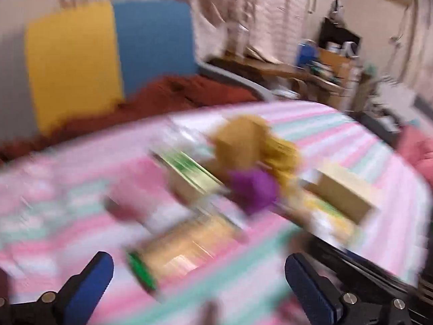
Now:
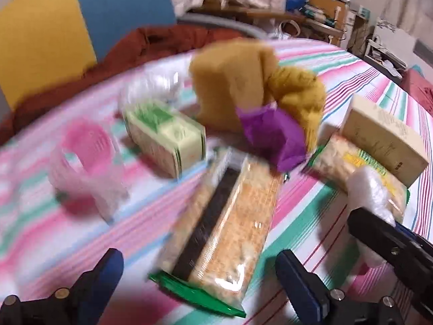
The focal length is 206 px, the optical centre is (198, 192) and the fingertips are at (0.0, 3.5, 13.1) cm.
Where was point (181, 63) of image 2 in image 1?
[200, 122]
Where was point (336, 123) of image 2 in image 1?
[309, 177]
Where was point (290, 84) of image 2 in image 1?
[273, 152]
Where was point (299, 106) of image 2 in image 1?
[278, 168]
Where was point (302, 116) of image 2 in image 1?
[279, 174]
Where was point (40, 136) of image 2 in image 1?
[84, 153]
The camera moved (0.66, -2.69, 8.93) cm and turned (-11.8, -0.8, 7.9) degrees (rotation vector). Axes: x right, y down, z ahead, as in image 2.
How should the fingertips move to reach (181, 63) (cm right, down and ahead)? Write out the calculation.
In image 1: (200, 122)
Lens distortion: too large to triangulate
Depth ≈ 22.5 cm
Right of the camera ≈ -2.1 cm
Down from the camera ≈ -16.5 cm
From the fingertips = (right, down, depth) − fingertips = (-2.1, -16.5, 22.5) − (0.0, 3.5, 13.1) = (-2.1, -20.0, 9.4) cm
If I closed now, would that point be between the fingertips? no
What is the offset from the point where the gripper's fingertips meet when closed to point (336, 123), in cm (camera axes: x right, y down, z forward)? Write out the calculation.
In image 1: (309, 177)
Lens distortion: too large to triangulate
Depth ≈ 18.3 cm
Right of the camera ≈ 15.6 cm
Down from the camera ≈ -7.8 cm
From the fingertips = (right, down, depth) − fingertips = (15.6, -7.8, 18.3) − (0.0, 3.5, 13.1) = (15.6, -11.3, 5.2) cm
If I closed now, would that point be between the fingertips? no
